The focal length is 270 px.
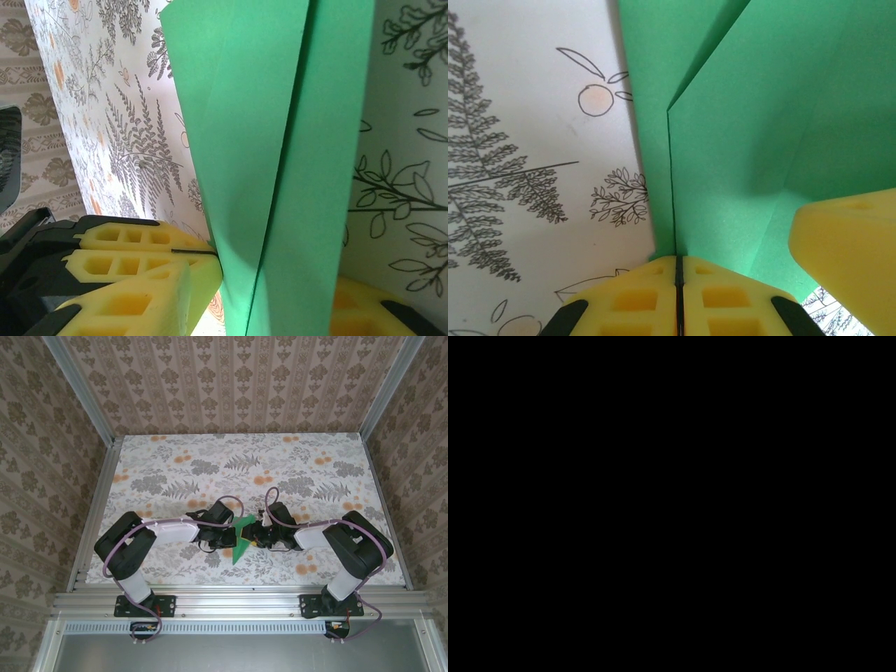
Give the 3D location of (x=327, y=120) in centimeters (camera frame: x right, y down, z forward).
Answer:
(2.1, -1.0, 5.6)

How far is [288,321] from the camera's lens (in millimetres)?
67

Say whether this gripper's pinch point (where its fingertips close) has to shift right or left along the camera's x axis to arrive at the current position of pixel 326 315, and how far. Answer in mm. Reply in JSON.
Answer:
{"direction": "right", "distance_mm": 20}

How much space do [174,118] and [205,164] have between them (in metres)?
0.040

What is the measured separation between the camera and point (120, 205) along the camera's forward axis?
28.4 cm

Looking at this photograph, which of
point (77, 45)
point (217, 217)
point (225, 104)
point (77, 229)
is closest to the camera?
point (225, 104)

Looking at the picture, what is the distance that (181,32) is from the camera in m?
0.099

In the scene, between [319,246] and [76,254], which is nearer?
[319,246]

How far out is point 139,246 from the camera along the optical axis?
123 mm

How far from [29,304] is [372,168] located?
11.8cm

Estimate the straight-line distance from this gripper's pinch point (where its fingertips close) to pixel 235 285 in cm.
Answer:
1.9

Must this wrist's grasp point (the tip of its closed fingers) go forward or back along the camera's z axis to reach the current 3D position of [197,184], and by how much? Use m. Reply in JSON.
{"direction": "forward", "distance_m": 0.038}

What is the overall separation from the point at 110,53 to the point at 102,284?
14.8 centimetres

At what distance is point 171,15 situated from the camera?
102mm

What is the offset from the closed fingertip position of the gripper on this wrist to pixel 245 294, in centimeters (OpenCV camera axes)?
(0.6, 1.2, 1.0)

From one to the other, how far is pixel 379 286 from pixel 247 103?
0.058 metres

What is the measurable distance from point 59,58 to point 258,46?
1.191 ft

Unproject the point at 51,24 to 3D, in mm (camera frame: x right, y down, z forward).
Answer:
(-210, -172, 325)

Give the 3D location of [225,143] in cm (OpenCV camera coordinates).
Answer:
(0.0, -0.8, 8.7)

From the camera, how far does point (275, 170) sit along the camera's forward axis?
72 mm

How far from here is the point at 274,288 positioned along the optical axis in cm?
8.1

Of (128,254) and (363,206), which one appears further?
(128,254)

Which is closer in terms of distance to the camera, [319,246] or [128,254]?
[319,246]

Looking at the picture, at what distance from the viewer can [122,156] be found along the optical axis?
22.7cm

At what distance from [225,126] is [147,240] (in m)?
0.073

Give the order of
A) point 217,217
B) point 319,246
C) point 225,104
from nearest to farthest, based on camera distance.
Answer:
point 319,246 → point 225,104 → point 217,217

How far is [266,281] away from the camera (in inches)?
3.41
